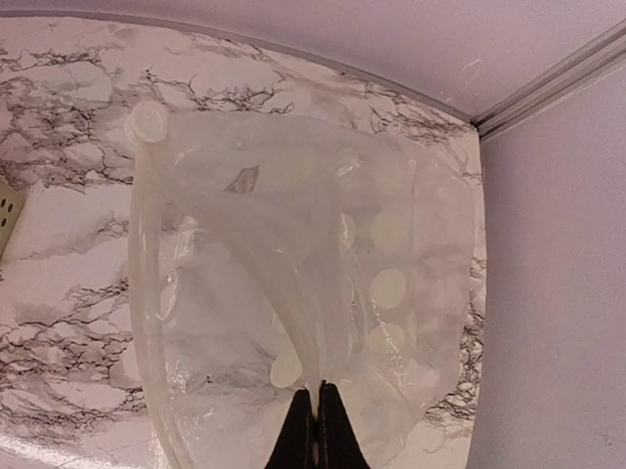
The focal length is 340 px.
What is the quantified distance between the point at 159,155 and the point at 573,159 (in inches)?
19.22

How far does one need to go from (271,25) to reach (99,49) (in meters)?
0.211

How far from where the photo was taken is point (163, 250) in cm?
28.7

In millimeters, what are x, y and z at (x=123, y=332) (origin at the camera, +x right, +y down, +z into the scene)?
(-160, 89, 260)

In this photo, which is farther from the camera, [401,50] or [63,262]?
[401,50]

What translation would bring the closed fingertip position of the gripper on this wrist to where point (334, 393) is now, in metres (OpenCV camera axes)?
(0.007, -0.007, -0.007)

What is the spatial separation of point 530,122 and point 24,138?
64.8cm

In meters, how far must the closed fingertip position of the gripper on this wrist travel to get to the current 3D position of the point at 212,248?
0.227

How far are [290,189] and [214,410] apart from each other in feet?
0.744

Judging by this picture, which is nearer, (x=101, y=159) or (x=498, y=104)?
(x=101, y=159)

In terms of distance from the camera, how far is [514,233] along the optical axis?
40.9 centimetres

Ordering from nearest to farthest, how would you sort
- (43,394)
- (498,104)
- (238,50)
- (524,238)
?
(43,394), (238,50), (524,238), (498,104)

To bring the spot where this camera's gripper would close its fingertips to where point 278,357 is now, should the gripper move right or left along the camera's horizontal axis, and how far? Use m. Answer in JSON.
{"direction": "left", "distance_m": 0.026}

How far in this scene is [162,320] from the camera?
272 mm

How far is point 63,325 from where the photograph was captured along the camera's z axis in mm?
241

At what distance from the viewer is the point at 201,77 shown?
0.335 m

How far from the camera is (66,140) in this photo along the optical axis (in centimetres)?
27.3

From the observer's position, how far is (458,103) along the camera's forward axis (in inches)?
18.07

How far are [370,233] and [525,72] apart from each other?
325 millimetres

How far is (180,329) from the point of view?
274mm

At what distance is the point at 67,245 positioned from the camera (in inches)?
10.13

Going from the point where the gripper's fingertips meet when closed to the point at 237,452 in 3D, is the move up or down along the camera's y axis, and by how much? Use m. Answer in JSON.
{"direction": "down", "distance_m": 0.152}

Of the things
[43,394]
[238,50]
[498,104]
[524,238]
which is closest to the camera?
[43,394]

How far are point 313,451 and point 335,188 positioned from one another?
0.303 meters

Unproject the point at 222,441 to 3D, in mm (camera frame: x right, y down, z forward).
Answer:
(-75, 191, 262)

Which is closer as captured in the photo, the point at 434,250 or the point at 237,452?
the point at 237,452

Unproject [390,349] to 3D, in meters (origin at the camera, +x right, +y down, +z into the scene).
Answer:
(0.091, 0.124, 0.335)
